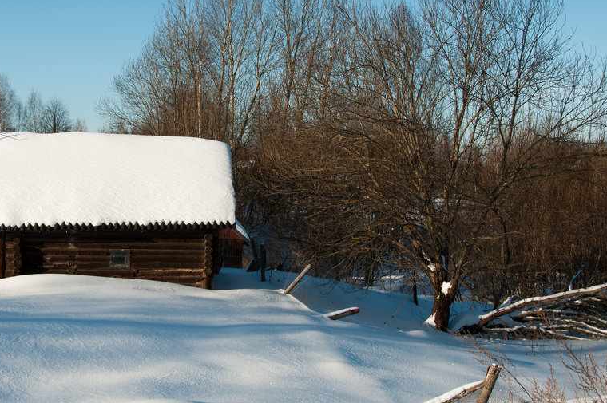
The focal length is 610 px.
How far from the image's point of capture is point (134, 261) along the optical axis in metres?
15.4

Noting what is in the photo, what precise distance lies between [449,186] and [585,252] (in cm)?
496

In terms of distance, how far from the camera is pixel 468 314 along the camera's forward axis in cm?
1773

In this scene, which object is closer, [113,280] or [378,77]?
[113,280]

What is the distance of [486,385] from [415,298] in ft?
52.5

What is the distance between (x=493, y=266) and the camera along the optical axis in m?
15.9

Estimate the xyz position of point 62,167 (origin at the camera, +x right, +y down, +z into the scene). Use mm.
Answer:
(-6799, -972, 16601)

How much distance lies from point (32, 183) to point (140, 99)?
81.8ft

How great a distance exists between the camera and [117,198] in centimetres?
1545

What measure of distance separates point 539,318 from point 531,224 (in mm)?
2855

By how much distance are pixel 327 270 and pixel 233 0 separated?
68.4ft

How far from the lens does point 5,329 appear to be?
27.2 ft

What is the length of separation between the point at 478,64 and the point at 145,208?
946cm

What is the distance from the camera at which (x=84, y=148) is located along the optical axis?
58.8 ft

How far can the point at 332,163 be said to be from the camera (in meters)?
16.8

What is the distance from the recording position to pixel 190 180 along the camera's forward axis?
16.7 meters

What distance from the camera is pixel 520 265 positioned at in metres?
17.7

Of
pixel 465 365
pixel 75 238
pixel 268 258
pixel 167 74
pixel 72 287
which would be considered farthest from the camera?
pixel 167 74

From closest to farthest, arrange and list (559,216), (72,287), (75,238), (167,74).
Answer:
1. (72,287)
2. (75,238)
3. (559,216)
4. (167,74)

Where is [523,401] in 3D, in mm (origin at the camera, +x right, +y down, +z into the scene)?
(2841, 2603, 8323)

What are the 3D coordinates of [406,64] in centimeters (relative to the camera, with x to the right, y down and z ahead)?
(277, -377, 1709)

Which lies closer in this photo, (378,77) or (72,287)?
(72,287)

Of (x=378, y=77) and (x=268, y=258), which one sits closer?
(x=378, y=77)
